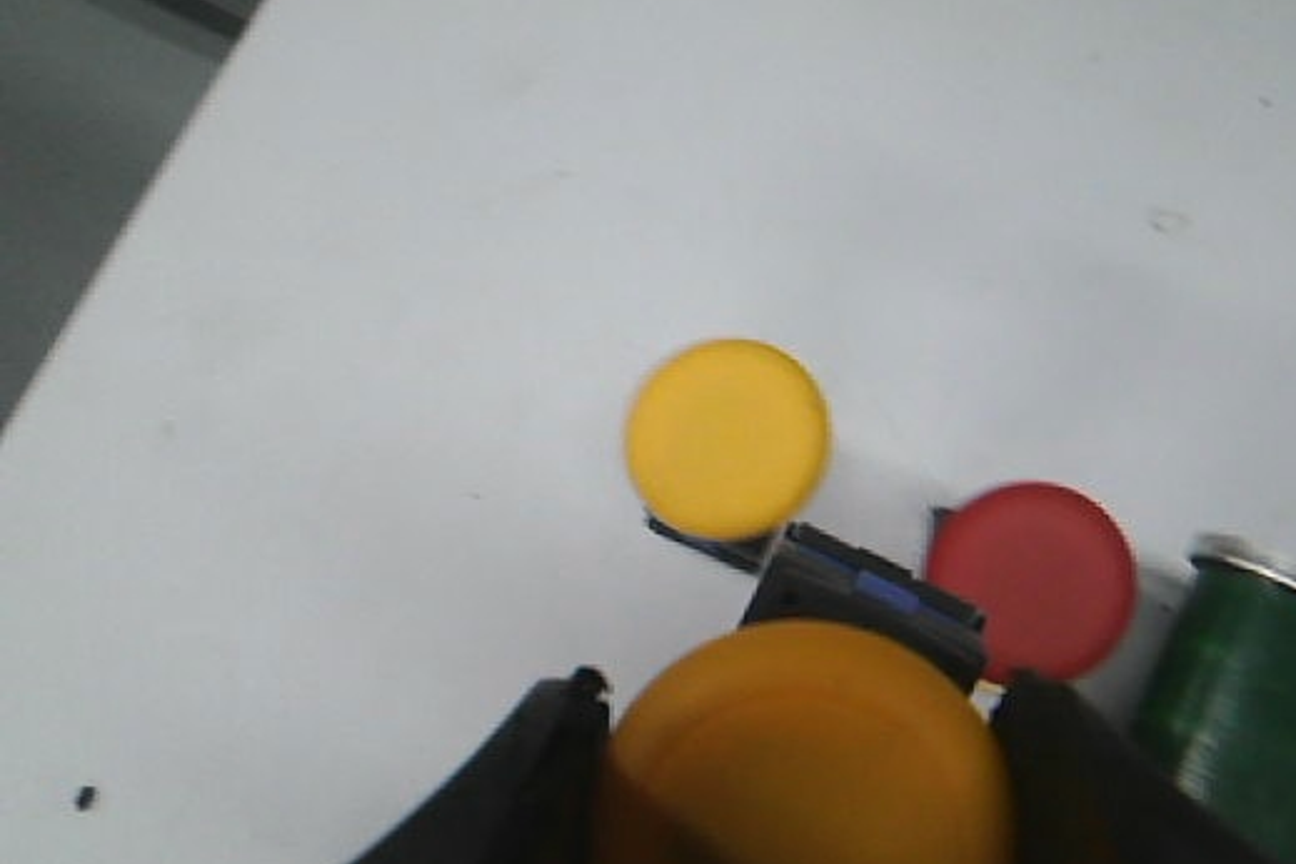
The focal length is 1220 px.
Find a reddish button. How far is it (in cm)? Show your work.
Pixel: (1030, 550)
Opposite edges: (985, 492), (1092, 664)
Size in the image = sqrt((1092 - 985)**2 + (664 - 492)**2) = 203 px
True size ~ 3.6 cm
Depth = focal length * true size / size in the image = 1220 * 3.6 / 203 = 21.6 cm
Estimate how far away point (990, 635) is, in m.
0.217
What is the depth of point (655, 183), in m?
0.306
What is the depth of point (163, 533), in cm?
29.4
